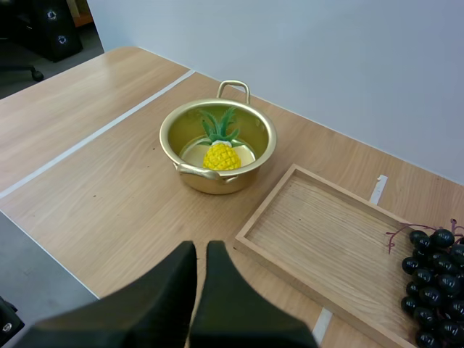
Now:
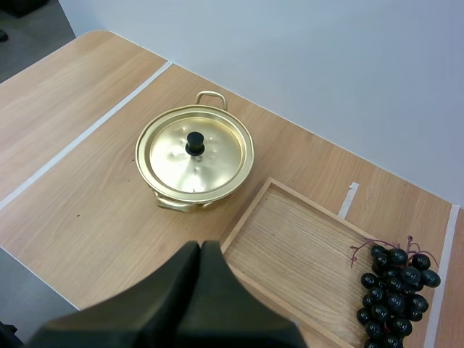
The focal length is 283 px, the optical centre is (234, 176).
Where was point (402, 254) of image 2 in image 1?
[447, 234]
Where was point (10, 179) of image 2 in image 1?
[31, 162]
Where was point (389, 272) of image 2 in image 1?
[434, 256]
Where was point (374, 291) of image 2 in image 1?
[420, 274]
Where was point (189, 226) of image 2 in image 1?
[209, 210]
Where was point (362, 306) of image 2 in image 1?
[406, 295]
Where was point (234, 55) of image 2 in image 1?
[256, 55]
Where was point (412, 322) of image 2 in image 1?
out of view
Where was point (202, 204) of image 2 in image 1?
[225, 179]
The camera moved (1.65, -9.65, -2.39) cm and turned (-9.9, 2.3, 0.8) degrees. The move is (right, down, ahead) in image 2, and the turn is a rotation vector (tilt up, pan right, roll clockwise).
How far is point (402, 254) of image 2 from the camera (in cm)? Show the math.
Same point in image 1: (447, 234)
Lens distortion: small
With the camera's turn undone = (447, 234) rotated by (9.9, -2.3, -0.8) degrees = (426, 181)
Parallax in y = 181 − 254 = -73 px
Pixels from centre = 181 − 176 = 5 px
Depth = (focal length × move down − pixels from centre × move ahead) ÷ parallax = (283 × (-9.65) − 5 × (-2.39)) ÷ (-73) = (-2730.95 − (-11.95)) ÷ (-73) = -2719 ÷ (-73) = 37.2 cm
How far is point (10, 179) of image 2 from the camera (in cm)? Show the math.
Same point in image 1: (31, 162)
Lens distortion: small
With the camera's turn undone = (31, 162) rotated by (9.9, -2.3, -0.8) degrees = (8, 114)
Parallax in y = 114 − 179 = -65 px
Pixels from centre = 114 − 176 = -62 px
Depth = (focal length × move down − pixels from centre × move ahead) ÷ parallax = (283 × (-9.65) − (-62) × (-2.39)) ÷ (-65) = (-2730.95 − 148.18) ÷ (-65) = -2879.13 ÷ (-65) = 44.3 cm
